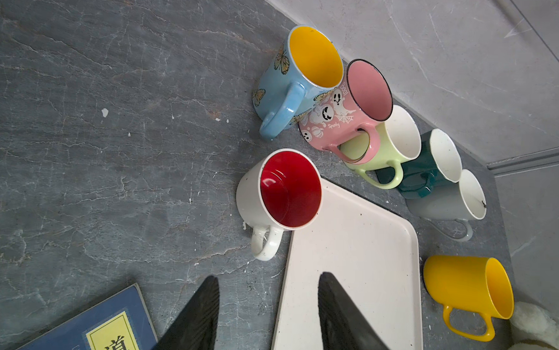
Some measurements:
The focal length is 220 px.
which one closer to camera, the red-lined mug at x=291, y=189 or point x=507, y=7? The red-lined mug at x=291, y=189.
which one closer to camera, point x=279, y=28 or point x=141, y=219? Point x=141, y=219.
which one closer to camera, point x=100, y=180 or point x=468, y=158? Point x=100, y=180.
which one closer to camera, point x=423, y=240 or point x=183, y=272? Point x=183, y=272.
